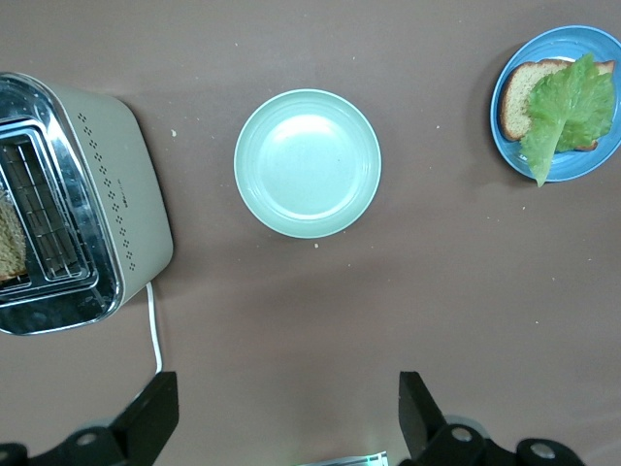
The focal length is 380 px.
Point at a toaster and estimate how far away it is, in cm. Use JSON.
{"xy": [84, 230], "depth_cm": 35.9}
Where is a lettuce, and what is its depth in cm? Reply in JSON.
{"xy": [570, 101], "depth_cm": 47.3}
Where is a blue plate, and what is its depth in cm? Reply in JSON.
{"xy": [568, 43], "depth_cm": 49.5}
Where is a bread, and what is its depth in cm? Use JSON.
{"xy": [527, 75], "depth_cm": 49.0}
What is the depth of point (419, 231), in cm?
55.8
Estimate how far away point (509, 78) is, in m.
0.495
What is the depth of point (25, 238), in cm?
36.6
